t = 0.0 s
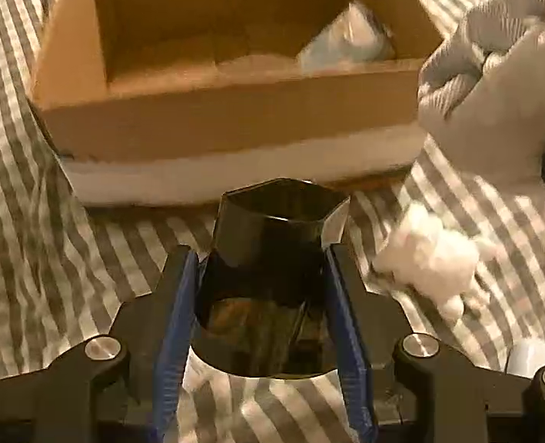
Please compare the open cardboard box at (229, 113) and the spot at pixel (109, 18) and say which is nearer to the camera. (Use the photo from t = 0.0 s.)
the open cardboard box at (229, 113)
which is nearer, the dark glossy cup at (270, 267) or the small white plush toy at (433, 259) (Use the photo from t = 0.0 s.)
the dark glossy cup
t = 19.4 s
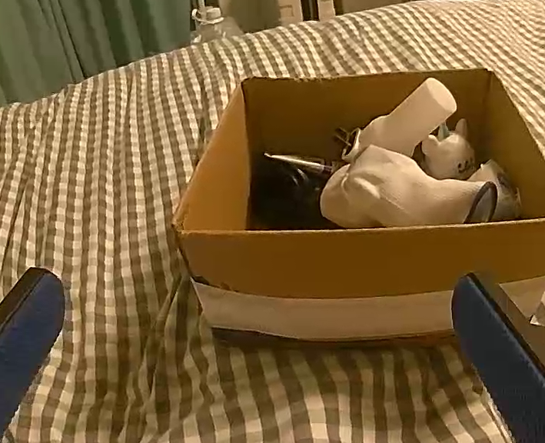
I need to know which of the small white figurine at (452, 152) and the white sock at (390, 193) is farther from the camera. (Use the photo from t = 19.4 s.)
the small white figurine
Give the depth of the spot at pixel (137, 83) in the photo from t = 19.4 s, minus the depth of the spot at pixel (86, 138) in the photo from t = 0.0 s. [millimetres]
439 millimetres
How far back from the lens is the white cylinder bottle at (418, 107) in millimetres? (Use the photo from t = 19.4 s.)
333 millimetres
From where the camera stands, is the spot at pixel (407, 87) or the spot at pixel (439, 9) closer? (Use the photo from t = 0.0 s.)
the spot at pixel (407, 87)
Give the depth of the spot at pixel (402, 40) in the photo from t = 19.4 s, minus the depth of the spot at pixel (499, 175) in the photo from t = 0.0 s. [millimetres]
475 millimetres
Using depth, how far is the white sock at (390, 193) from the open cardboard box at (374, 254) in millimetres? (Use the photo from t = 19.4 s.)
85 millimetres
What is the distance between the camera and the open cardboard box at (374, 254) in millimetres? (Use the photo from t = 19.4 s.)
237 millimetres
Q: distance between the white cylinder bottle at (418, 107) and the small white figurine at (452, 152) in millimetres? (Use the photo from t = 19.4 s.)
52 millimetres
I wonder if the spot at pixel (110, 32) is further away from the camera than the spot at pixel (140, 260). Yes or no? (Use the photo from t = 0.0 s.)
yes
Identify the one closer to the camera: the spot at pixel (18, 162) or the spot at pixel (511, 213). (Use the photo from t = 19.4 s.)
the spot at pixel (511, 213)
